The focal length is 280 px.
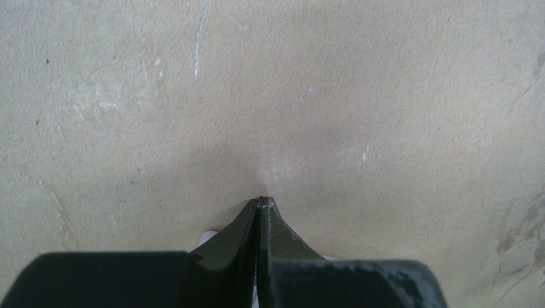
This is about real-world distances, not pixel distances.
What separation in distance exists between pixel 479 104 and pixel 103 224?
0.730 feet

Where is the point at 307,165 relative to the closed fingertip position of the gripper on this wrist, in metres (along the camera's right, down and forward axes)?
(0.025, -0.019, 0.004)

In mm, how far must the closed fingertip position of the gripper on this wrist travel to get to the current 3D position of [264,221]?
34

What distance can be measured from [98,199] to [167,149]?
0.041 meters

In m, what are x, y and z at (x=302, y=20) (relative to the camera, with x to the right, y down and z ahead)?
(0.012, -0.066, 0.133)

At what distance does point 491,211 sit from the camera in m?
0.192

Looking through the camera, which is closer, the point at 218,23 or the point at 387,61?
the point at 218,23

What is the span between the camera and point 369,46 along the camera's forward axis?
0.469ft

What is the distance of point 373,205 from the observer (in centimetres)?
16.8

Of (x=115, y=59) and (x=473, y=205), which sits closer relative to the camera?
(x=115, y=59)

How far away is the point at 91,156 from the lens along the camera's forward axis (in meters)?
0.128

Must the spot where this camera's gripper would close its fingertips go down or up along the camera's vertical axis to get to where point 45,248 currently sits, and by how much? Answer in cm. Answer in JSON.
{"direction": "down", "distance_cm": 2.1}

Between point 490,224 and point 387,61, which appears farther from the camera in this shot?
point 490,224

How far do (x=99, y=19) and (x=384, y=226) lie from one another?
0.186 meters

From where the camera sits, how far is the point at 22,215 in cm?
12.8

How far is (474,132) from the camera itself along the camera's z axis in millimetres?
171

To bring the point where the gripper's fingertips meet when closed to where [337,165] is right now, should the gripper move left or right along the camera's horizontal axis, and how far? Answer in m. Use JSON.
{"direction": "right", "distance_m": 0.042}

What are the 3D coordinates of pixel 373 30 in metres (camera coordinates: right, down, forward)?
(0.050, -0.065, 0.141)

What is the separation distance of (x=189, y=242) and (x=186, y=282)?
0.120m

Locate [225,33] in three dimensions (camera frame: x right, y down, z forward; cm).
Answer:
(-2.4, -5.7, 12.7)

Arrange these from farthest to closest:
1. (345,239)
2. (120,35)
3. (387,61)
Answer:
(345,239)
(387,61)
(120,35)

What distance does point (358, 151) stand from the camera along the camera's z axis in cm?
15.7

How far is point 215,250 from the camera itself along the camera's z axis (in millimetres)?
81

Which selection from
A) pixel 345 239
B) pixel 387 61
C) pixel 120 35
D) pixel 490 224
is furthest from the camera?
pixel 490 224

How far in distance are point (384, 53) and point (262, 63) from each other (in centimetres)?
6.6

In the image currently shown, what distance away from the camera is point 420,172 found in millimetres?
170

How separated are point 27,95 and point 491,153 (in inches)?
10.07
